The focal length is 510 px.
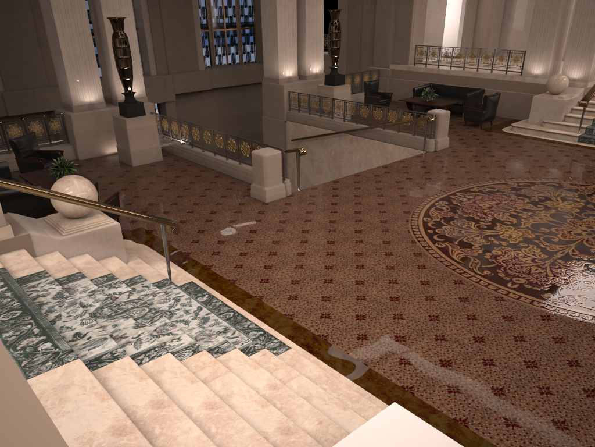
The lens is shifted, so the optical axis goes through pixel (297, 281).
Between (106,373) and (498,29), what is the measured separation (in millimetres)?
20869

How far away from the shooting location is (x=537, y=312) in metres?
5.55

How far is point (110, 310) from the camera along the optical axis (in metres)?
4.41

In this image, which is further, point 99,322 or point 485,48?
point 485,48

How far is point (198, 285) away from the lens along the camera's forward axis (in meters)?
5.91

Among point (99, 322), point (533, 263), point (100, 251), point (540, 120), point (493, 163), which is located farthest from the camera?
point (540, 120)

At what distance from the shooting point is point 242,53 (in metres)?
21.6

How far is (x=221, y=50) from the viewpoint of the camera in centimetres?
2093

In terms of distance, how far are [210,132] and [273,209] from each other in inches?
568

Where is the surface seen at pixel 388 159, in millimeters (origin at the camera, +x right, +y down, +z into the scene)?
(2193, -2952, 12347)

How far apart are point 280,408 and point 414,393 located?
4.53 ft

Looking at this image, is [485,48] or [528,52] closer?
[528,52]

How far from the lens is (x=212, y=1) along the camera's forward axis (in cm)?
1995

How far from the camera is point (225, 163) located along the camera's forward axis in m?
10.1

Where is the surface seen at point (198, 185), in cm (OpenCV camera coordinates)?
(-187, -182, 964)

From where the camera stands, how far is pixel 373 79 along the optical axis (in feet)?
57.1

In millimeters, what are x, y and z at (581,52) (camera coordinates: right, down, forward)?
(7052, -5686, 12693)

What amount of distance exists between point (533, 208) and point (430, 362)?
15.6 ft

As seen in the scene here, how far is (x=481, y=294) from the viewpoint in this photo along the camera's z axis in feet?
19.4

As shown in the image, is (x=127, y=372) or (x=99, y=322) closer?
(x=127, y=372)

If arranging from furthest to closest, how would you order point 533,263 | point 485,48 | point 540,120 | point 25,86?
point 485,48
point 25,86
point 540,120
point 533,263

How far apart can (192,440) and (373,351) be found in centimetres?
249

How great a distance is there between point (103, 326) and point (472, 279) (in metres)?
4.28
